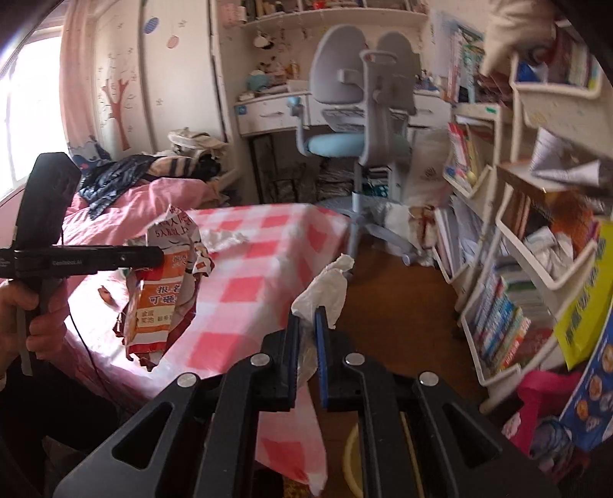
Measured from the camera, the closer of the spot at pixel (295,199) and the spot at pixel (304,239) is the spot at pixel (304,239).
Of the spot at pixel (297,241) and the spot at pixel (116,241), the camera is farther from the spot at pixel (116,241).
The spot at pixel (205,303) appears at a camera distance of 12.3 inches.
The distance from the camera to the spot at pixel (149,120) is 45.1 inches.
The camera sees the spot at pixel (333,184) at a depth of 60.5 inches.
Taking depth into account, the spot at pixel (205,303) and the spot at pixel (304,239) are 8.8 inches apart.
